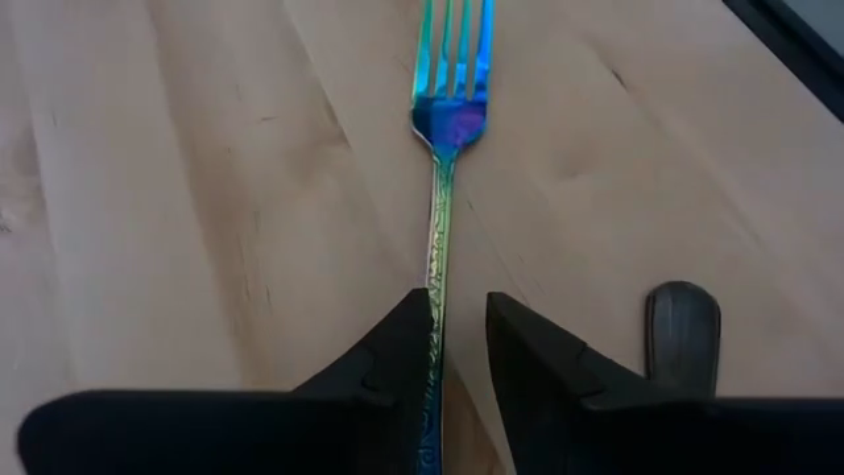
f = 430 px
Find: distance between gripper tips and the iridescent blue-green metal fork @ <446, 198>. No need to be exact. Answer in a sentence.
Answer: The straight-line distance between the gripper tips and the iridescent blue-green metal fork @ <446, 198> is 3cm.
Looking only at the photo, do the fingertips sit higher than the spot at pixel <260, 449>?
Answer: Yes.
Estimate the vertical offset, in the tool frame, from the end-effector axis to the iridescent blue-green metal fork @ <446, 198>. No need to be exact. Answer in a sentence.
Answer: The up/down offset of the iridescent blue-green metal fork @ <446, 198> from the tool axis, in the end effector's frame, is 3cm up.
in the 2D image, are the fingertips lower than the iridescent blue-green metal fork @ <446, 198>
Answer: Yes.
